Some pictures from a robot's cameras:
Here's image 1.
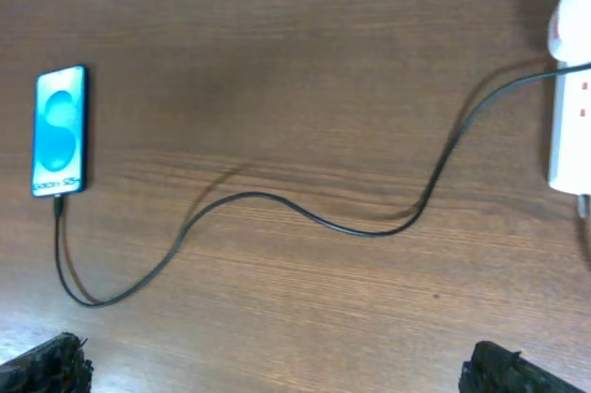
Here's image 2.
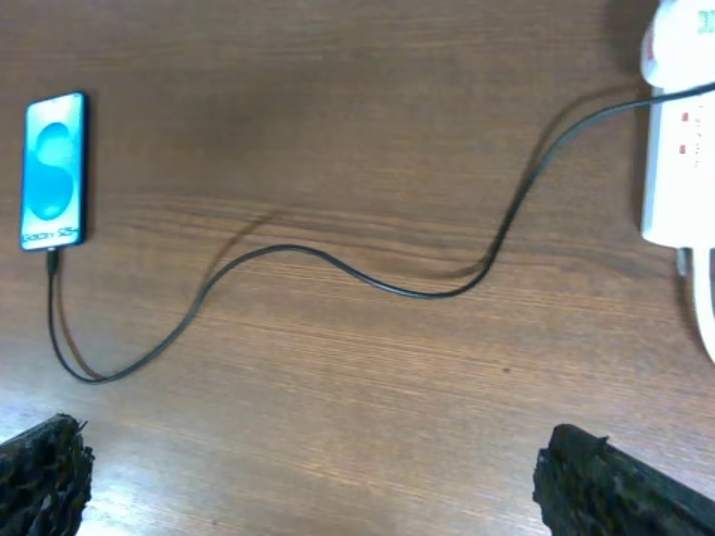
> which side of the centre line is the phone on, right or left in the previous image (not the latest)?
left
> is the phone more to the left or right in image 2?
left
